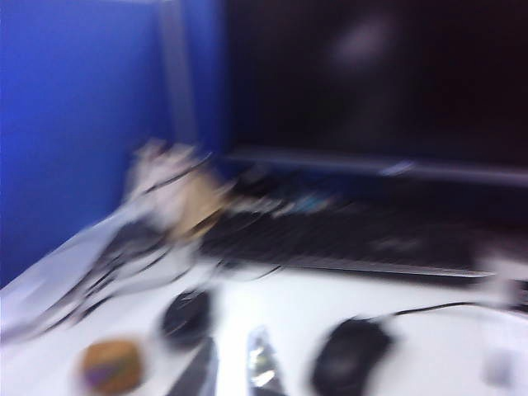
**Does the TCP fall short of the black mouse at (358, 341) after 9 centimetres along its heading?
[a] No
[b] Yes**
b

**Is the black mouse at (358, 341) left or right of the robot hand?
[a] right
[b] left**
a

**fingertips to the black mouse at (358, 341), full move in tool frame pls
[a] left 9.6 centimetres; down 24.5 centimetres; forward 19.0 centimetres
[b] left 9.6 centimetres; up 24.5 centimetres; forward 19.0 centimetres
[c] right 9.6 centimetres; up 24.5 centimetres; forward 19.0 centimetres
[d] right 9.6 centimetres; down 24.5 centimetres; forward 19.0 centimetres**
d

